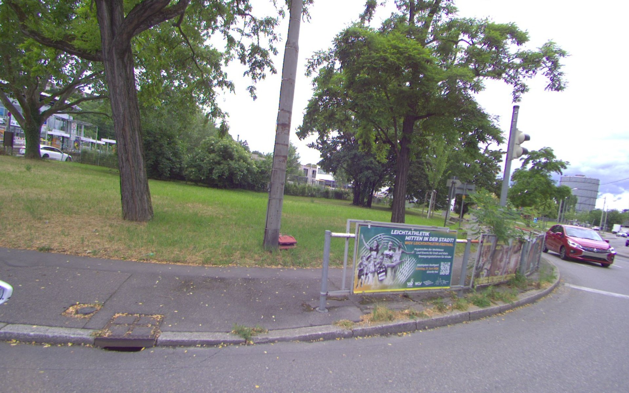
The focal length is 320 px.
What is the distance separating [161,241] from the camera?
5.88m

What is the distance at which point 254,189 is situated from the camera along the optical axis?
2824cm

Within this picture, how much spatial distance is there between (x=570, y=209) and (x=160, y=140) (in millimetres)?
81854

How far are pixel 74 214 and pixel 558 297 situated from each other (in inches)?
409

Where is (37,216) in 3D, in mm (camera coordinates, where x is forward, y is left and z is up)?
(6315, 5432, -213)

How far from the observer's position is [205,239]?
663 centimetres

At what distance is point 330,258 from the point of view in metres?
6.49

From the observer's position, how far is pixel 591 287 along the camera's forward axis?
325 inches

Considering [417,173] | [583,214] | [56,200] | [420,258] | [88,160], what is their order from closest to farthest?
[420,258]
[56,200]
[417,173]
[88,160]
[583,214]

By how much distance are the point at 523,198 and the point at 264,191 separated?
147ft

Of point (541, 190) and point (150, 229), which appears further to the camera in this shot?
point (541, 190)

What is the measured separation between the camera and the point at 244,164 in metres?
23.7

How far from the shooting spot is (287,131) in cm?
610

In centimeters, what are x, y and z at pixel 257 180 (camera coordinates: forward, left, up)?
(2775, 499, 206)

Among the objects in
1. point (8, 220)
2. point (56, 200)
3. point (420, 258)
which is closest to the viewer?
point (420, 258)

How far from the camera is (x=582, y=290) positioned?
772 cm

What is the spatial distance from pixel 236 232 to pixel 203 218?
1.78m

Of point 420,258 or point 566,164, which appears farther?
point 566,164

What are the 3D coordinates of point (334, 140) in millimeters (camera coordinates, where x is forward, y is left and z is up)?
(27595, -1622, 5347)

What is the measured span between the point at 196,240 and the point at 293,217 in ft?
19.3

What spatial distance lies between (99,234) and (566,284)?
1060 centimetres

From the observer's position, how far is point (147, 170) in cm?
729
